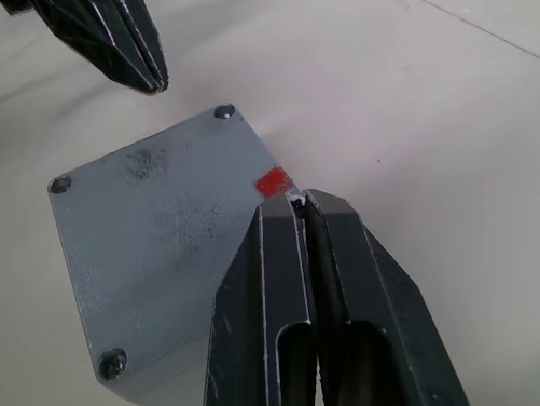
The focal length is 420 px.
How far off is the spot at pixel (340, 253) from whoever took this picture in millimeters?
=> 69
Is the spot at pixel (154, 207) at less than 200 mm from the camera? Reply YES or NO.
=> YES
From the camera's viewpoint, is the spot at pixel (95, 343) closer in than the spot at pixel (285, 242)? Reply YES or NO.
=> NO
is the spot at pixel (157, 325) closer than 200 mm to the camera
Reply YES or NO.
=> YES
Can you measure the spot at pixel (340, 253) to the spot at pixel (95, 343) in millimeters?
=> 70
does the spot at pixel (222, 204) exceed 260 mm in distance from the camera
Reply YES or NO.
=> NO
